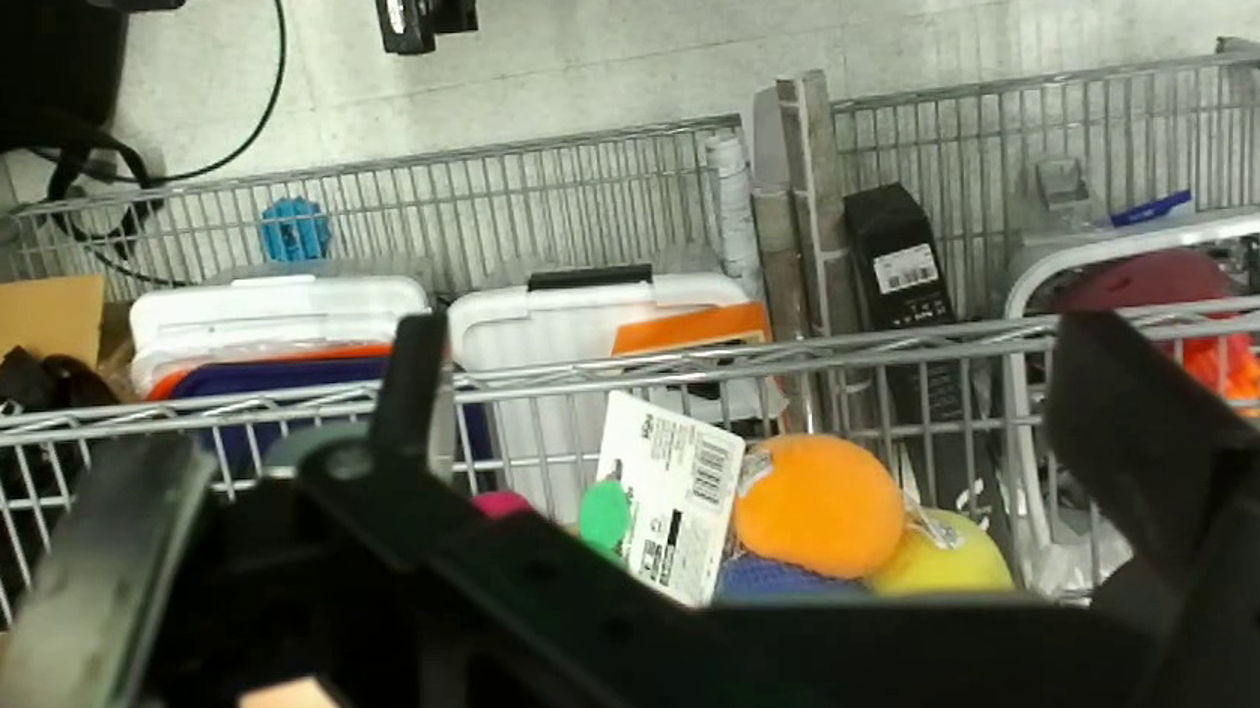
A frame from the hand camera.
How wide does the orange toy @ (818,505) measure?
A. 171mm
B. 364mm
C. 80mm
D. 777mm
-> C
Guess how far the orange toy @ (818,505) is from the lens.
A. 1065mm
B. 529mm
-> B
